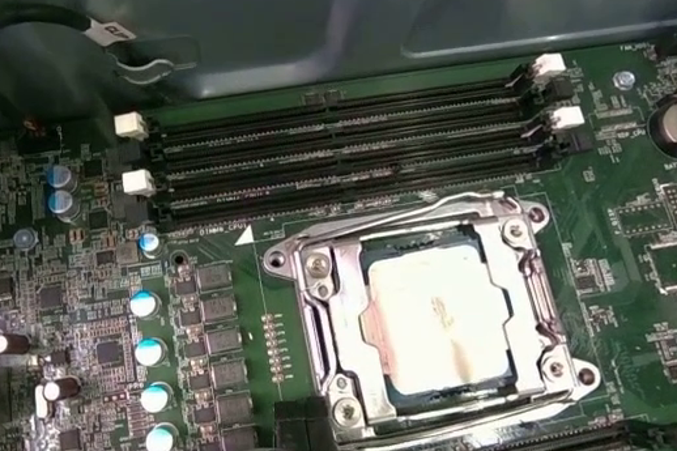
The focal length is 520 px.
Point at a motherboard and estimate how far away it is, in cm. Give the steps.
Location: (157, 266)
Endpoints: (283, 91), (326, 397)
Apparent size = sqrt((326 - 283)^2 + (397 - 91)^2) = 309 px
True size ≈ 10.7 cm
Distance = focal length * true size / apparent size = 520 * 10.7 / 309 = 18.0 cm
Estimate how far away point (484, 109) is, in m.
0.190
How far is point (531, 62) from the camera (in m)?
0.184
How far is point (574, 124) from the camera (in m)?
0.175
